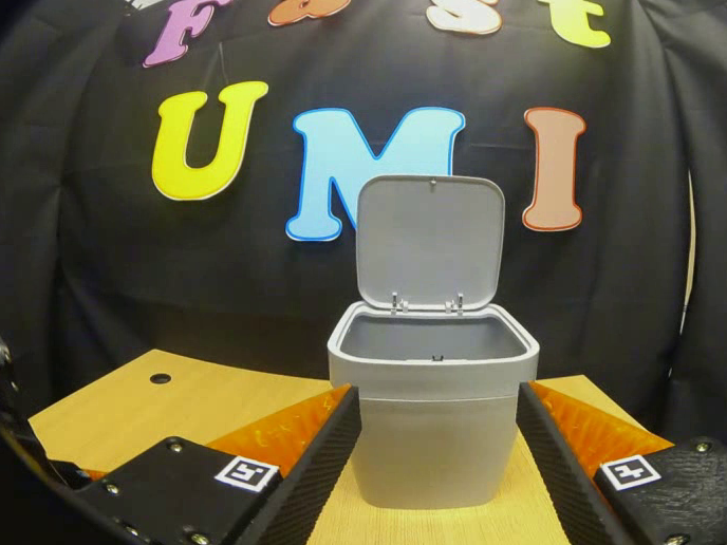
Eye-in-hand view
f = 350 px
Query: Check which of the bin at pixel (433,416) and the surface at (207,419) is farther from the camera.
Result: The surface at (207,419)
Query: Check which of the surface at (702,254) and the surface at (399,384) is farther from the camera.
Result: The surface at (702,254)
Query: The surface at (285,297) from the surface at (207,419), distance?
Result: 32.9 cm
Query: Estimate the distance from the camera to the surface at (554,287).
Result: 65.4 cm
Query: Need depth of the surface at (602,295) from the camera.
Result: 64.2 cm
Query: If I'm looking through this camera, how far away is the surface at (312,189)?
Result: 62.9 cm
